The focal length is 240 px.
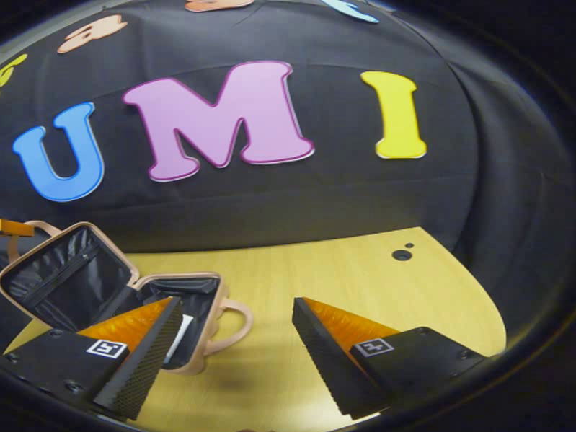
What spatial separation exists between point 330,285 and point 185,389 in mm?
366

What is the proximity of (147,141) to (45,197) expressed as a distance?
1.296ft

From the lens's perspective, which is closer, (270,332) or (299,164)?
(270,332)

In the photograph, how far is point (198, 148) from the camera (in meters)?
0.441

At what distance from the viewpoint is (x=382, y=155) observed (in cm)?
50.7

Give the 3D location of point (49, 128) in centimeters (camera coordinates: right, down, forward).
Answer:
(-60.1, -28.1, 30.3)

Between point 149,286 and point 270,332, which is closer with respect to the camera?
point 270,332

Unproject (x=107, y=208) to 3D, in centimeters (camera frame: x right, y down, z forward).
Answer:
(-47.4, -2.7, 46.8)

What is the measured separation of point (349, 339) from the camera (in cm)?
9.6

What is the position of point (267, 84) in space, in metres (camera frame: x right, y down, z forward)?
(-0.025, -0.307, 0.401)

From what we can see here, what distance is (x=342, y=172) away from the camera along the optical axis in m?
0.517

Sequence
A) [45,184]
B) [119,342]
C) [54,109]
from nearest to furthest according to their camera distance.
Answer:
[119,342] < [54,109] < [45,184]

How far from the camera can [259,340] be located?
1.136 ft

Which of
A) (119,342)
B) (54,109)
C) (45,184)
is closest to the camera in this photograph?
(119,342)

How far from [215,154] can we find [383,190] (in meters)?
0.422

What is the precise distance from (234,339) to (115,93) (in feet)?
2.104

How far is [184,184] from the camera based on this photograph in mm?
477

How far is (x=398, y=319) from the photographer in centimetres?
36.2

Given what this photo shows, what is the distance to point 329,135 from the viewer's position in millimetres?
470

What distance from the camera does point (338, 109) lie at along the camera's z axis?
0.445 meters

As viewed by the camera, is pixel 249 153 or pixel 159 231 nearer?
pixel 249 153

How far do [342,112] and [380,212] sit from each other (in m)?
0.309

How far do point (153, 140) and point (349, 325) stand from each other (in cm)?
51.2
